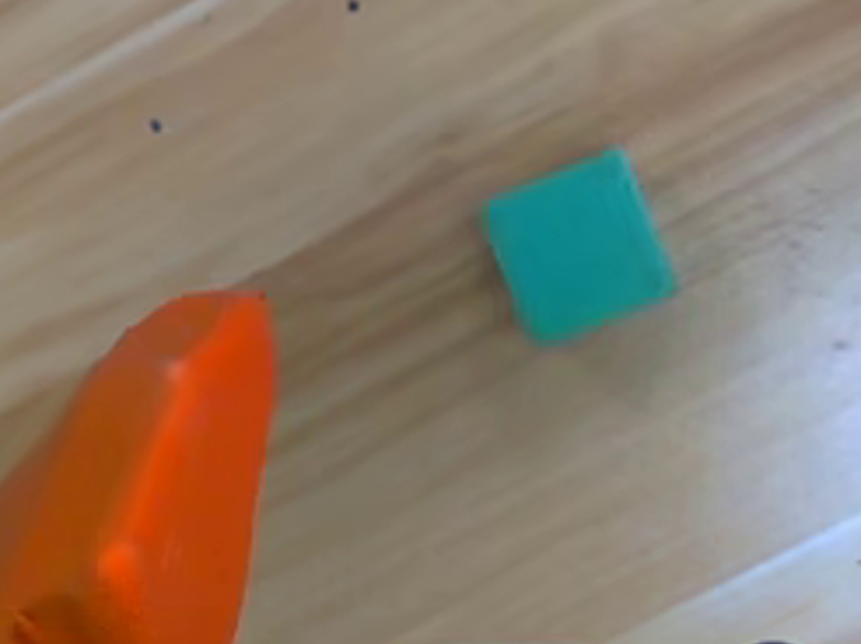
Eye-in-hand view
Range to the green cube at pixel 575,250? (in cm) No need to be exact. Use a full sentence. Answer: The green cube at pixel 575,250 is at a depth of 35 centimeters.
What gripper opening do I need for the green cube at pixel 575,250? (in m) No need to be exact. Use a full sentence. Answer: Measured across, the green cube at pixel 575,250 comes to 0.04 meters.
